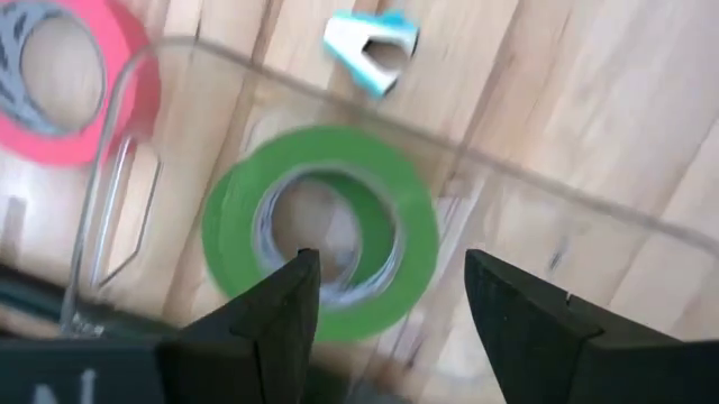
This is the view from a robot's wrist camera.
Need to align with the bright green tape roll near 322,146: what's my horizontal and vertical correction?
(1) left 3.1 cm, then up 1.9 cm
(2) right 3.1 cm, then up 1.9 cm
-> (1) left 3.1 cm, then up 1.9 cm
What's the distance to the bright green tape roll near 322,146 from the camera position?
(1) 2.2 cm
(2) 9.3 cm
(3) 19.1 cm
(4) 4.5 cm
-> (3) 19.1 cm
